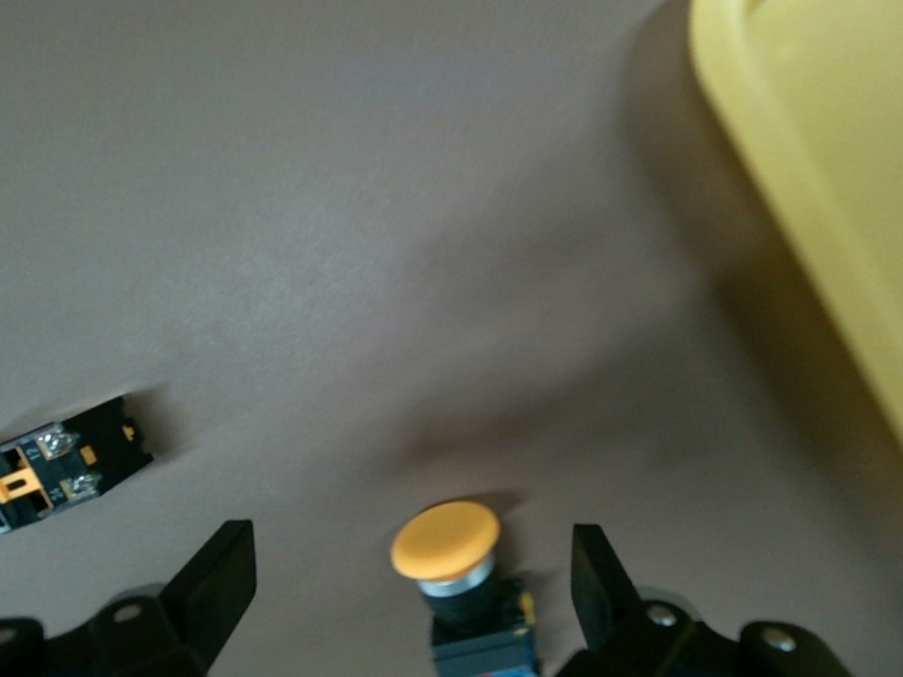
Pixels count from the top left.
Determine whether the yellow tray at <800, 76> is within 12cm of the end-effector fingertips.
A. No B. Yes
A. No
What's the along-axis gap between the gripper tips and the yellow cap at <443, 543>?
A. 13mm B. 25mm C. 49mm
B. 25mm
